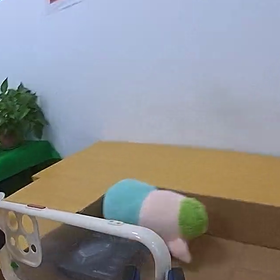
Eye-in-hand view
Which is closer to where the photo was taken from, pixel (0,187) or pixel (212,271)? pixel (212,271)
Tell me the distance from the camera to pixel (38,199). (Unit: centimetres) 70.6
Depth reading at pixel (58,108), in centimetres? 127.8
